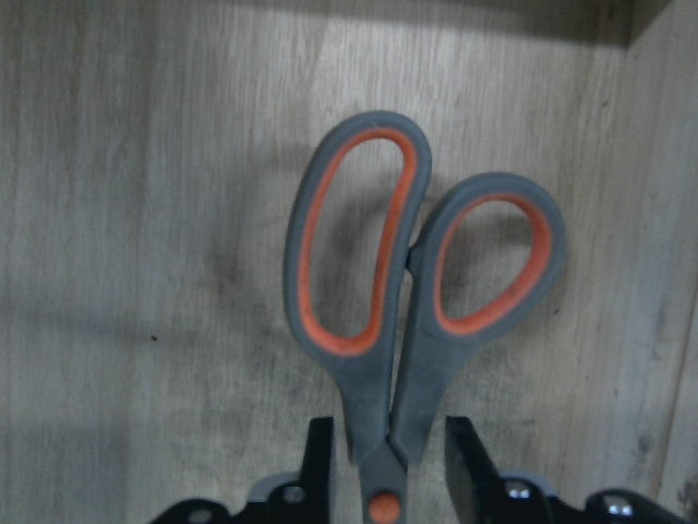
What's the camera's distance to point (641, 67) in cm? 16.0cm
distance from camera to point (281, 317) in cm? 17.3cm
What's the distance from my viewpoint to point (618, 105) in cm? 16.3cm
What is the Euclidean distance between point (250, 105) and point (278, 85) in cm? 1.1cm
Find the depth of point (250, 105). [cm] 16.0cm
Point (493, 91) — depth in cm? 16.1cm
